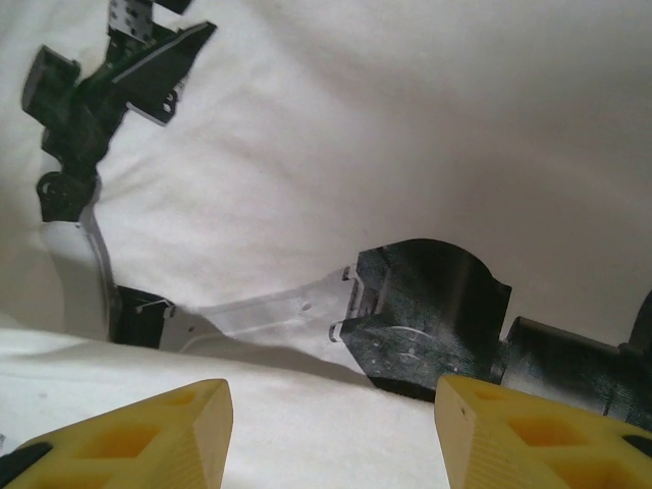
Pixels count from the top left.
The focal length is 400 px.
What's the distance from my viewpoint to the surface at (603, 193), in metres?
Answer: 0.118m
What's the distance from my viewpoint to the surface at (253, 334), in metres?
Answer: 0.161m
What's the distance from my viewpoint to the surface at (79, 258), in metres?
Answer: 0.197m
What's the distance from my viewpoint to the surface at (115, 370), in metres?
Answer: 0.170m
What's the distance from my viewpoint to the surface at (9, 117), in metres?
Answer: 0.215m
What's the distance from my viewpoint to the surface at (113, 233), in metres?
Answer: 0.188m
